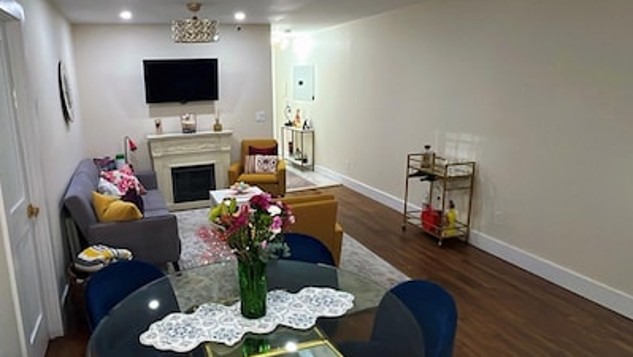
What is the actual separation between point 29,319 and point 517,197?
3970mm

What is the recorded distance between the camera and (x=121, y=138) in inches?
224

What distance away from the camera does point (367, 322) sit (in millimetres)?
2002

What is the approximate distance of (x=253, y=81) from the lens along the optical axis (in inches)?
249

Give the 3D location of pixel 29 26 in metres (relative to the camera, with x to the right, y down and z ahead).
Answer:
(-1.98, -1.05, 2.64)

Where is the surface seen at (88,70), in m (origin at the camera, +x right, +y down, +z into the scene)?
(-3.13, -1.48, 5.35)

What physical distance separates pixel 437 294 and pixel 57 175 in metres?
3.00

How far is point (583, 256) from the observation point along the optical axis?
11.8 feet

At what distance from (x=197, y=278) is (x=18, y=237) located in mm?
1038

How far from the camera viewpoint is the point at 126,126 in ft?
18.7

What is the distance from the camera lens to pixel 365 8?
509 cm

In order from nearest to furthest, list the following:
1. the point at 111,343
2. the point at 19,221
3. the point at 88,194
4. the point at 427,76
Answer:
1. the point at 111,343
2. the point at 19,221
3. the point at 88,194
4. the point at 427,76

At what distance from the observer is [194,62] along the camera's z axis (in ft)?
19.1

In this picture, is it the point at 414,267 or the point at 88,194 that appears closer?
the point at 88,194

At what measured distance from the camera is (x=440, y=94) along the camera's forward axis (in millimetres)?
4860

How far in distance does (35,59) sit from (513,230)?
4.24 meters

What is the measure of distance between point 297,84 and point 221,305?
6817mm

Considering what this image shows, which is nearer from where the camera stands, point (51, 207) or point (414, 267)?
point (51, 207)

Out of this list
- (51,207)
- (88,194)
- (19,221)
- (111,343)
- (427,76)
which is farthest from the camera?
(427,76)

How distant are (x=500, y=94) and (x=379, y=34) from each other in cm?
213

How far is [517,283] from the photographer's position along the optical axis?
3.80m

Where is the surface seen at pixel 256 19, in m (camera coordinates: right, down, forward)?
(-0.84, -2.15, 5.63)

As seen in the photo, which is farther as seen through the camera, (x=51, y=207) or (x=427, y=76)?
(x=427, y=76)
